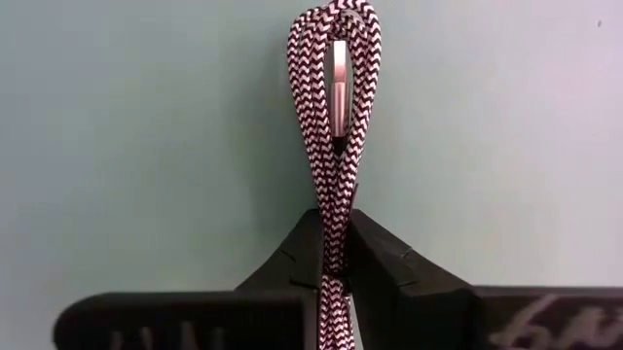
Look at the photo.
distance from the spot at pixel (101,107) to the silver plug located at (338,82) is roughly 7.8 cm
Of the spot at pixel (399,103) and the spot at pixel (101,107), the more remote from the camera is the spot at pixel (399,103).
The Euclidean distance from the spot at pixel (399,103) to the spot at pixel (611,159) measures 11.4 cm.
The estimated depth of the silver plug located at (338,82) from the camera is 9.5 cm.
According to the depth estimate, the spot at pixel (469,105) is 13.1 cm from the camera.
